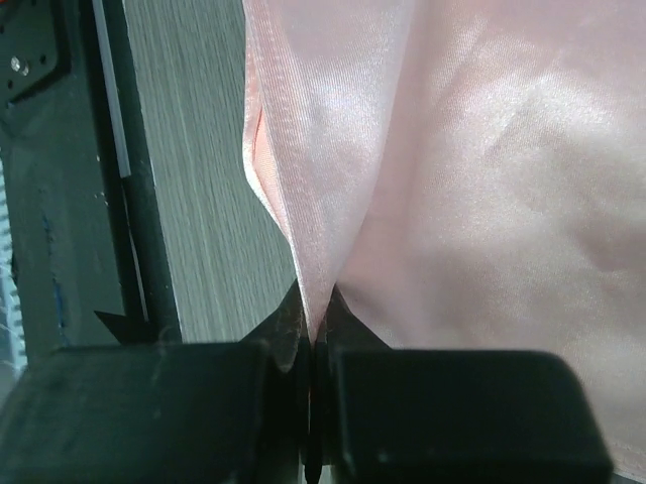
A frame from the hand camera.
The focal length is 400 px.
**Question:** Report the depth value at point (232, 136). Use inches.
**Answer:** About 7.7 in.

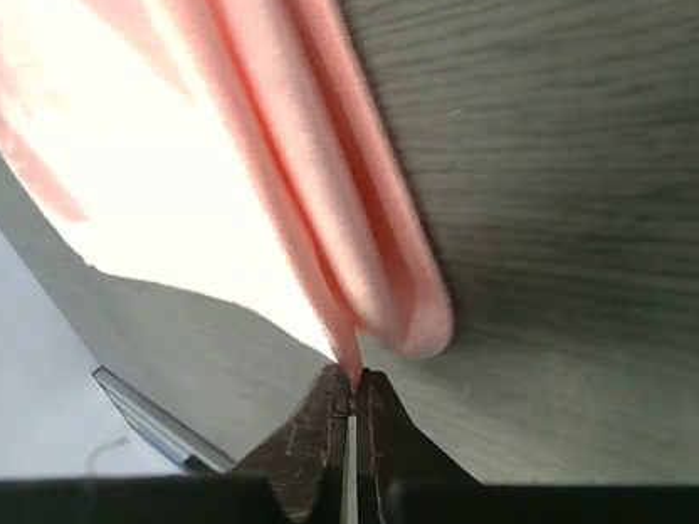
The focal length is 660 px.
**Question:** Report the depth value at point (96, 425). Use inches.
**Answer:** About 26.1 in.

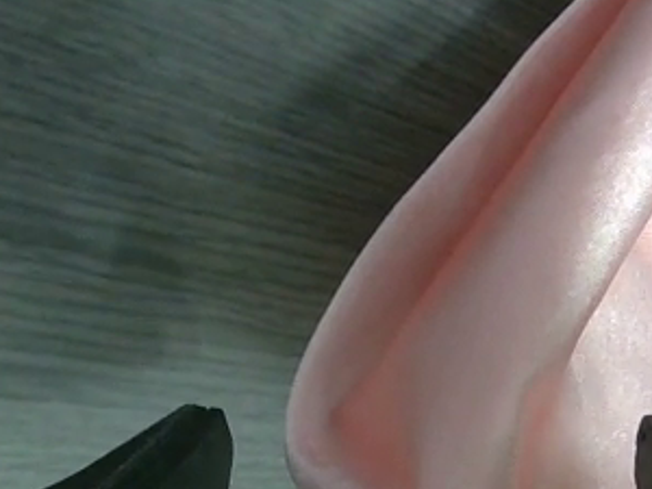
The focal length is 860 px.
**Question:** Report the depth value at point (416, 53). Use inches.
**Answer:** About 6.2 in.

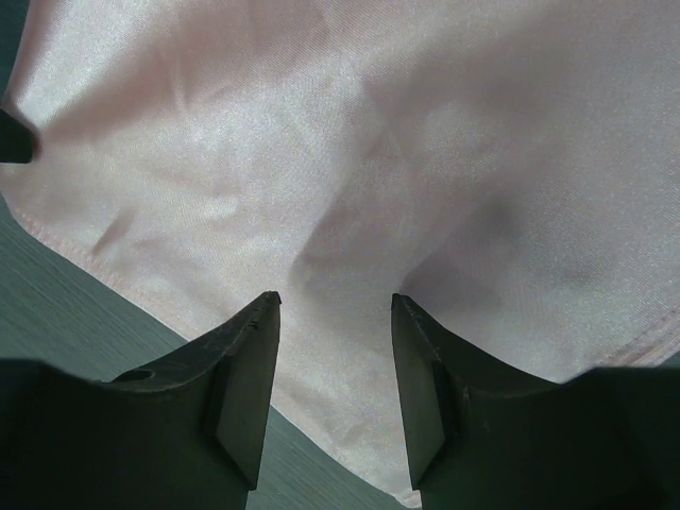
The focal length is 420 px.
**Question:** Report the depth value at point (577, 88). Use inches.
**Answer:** About 4.4 in.

